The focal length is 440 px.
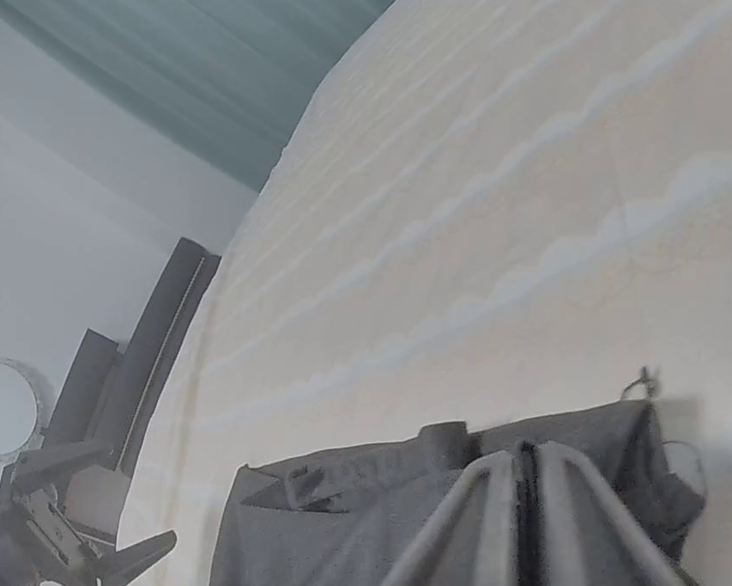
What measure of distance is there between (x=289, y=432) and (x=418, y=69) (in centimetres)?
37.9

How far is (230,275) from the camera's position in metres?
0.859

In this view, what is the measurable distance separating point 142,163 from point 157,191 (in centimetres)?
17.6

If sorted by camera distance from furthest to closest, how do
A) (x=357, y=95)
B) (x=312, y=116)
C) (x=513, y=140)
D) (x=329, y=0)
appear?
(x=329, y=0) → (x=312, y=116) → (x=357, y=95) → (x=513, y=140)

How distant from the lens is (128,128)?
2.359 meters

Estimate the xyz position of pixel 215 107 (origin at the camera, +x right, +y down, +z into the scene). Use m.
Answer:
(-0.778, -0.867, 2.128)

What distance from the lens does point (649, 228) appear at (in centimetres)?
12.0

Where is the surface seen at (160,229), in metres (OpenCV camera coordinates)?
(-1.134, -0.310, 2.444)

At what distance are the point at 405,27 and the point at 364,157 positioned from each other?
380 millimetres

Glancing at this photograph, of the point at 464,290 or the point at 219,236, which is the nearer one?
the point at 464,290

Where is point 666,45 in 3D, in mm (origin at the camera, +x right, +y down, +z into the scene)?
(122, -105, 140)

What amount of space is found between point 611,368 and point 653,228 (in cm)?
4.7

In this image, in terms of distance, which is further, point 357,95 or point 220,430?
point 357,95

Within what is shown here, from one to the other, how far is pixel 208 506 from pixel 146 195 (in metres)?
2.317

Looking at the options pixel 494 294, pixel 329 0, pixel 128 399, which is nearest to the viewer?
pixel 494 294

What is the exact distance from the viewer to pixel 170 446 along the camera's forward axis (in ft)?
2.189

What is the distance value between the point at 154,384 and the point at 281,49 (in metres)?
1.645

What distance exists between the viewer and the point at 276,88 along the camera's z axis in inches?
74.99

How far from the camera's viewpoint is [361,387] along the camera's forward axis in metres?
0.243

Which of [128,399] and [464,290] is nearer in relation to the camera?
[464,290]

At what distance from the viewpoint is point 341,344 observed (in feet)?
0.939

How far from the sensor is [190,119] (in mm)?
2263

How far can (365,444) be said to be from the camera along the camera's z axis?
217 millimetres
